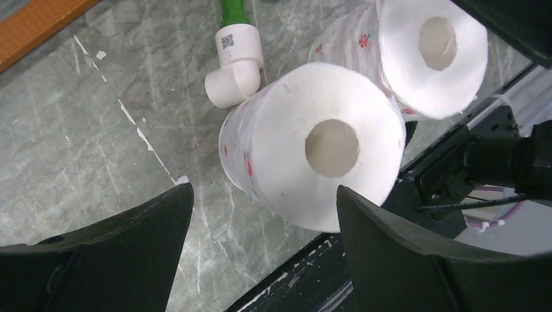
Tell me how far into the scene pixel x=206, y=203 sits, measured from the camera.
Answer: 10.5 inches
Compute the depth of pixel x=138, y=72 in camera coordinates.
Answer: 9.4 inches
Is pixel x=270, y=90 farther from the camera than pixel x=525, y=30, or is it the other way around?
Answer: Pixel x=270, y=90
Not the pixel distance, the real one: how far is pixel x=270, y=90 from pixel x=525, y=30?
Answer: 4.5 inches
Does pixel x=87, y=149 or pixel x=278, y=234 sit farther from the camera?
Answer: Pixel x=278, y=234
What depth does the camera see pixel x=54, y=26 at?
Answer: 7.8 inches
